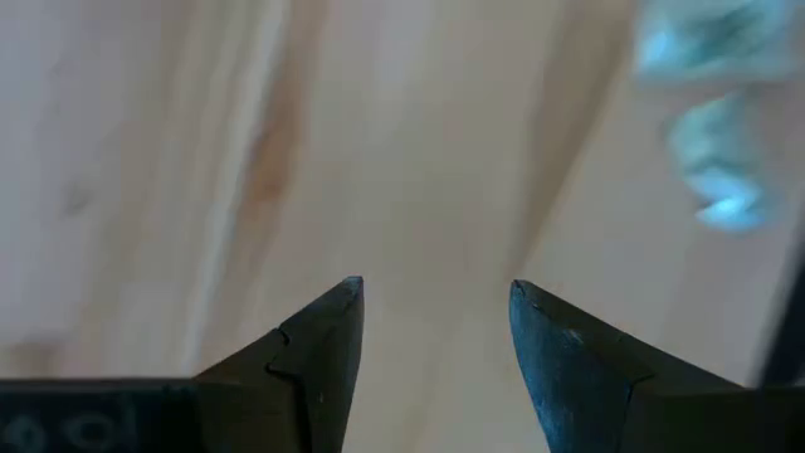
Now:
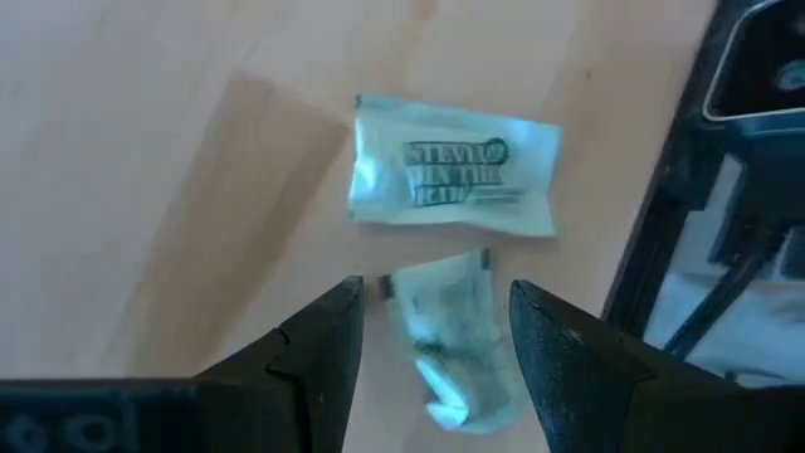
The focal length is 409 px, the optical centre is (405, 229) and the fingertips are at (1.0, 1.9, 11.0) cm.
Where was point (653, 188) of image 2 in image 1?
out of view
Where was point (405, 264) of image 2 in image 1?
[686, 109]
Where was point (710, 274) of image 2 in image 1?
out of view
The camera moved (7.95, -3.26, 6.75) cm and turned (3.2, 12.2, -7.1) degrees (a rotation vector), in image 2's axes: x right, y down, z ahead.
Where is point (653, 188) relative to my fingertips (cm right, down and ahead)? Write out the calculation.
Match in image 1: out of view, so can't triangulate
Estimated depth ~ 14.2 cm
Right of the camera = (x - centre x) * depth / focal length = (653 - 405) * 14.2 / 409 = 8.6 cm
Down from the camera = (y - centre y) * depth / focal length = (188 - 229) * 14.2 / 409 = -1.4 cm
From the fingertips = (right, down, depth) - fingertips = (8.6, -1.4, 14.2) - (1.0, 1.9, 11.0) = (7.6, -3.3, 3.2) cm
Between the fingers? no
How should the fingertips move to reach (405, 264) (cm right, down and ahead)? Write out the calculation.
Match in image 1: (686, 109)
Lens distortion: small
Corrected for the turn = (686, 109) rotated by (-3.2, -12.2, 7.1) degrees = (580, 171)
Shift in x = 580 - 405 = 175 px
Pixels from centre = 580 - 405 = 175 px
Depth = (focal length * move right - pixels from centre * move ahead) / shift = (409 * 7.95 - 175 * 6.75) / 175 = (3251.55 - 1181.25) / 175 = 2070.3 / 175 = 11.8 cm
Right of the camera = (x - centre x) * depth / focal length = (405 - 405) * 11.8 / 409 = 0.0 cm
Down from the camera = (y - centre y) * depth / focal length = (264 - 229) * 11.8 / 409 = 1.0 cm
From the fingertips = (right, down, depth) - fingertips = (0.0, 1.0, 11.8) - (1.0, 1.9, 11.0) = (-1.0, -0.9, 0.8) cm
Between the fingers? maybe
